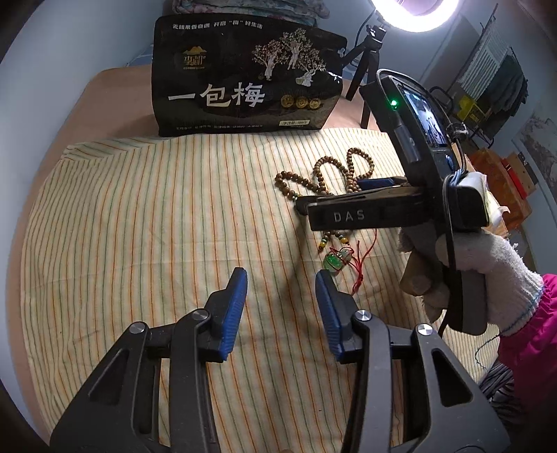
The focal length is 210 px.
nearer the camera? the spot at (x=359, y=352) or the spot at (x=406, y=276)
the spot at (x=359, y=352)
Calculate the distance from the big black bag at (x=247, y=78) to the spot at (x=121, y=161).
6.8 in
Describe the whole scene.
A table covered with a striped cloth holds a string of brown beads with a green piece and red cord, and a black bag with Chinese writing and tree drawings lies at the back. A gloved hand on the right holds a black device with a small screen, and the dark jaws of another gripper reach in from the bottom. A lit ring light on a tripod stands behind the table, with some household clutter to the right.
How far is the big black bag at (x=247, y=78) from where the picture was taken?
8.2 in
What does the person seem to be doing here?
Someone wearing a glove is using a hand-held gripper device around a beaded string on the table, perhaps recording a handling demonstration.
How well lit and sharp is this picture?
The table is evenly lit and mostly sharp, though the glowing ring light at the top is overexposed.
